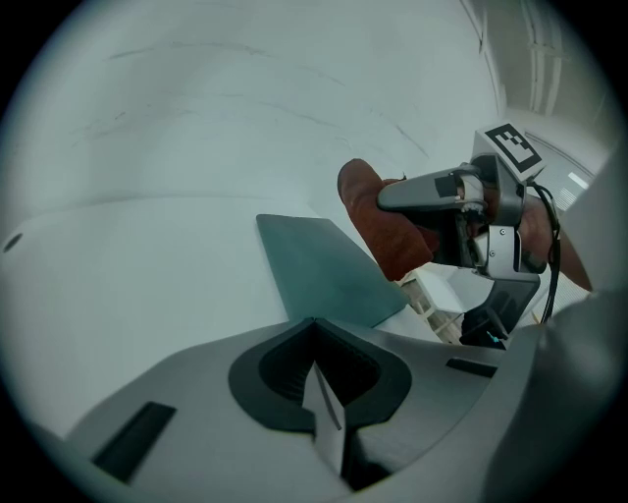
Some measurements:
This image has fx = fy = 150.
From the lens, the spot at x=341, y=123 is about 29.5 centimetres away.
Compared with the spot at x=306, y=238, the spot at x=304, y=124 is farther from the lens by 4.3 centimetres.
The distance from the camera to the notebook at x=324, y=270 is 17.7 centimetres.
The camera sees the spot at x=389, y=150 at a depth of 39.5 centimetres.
The 3D distance between the spot at x=306, y=238 and the notebook at x=324, y=270 comes to 6.9 centimetres.
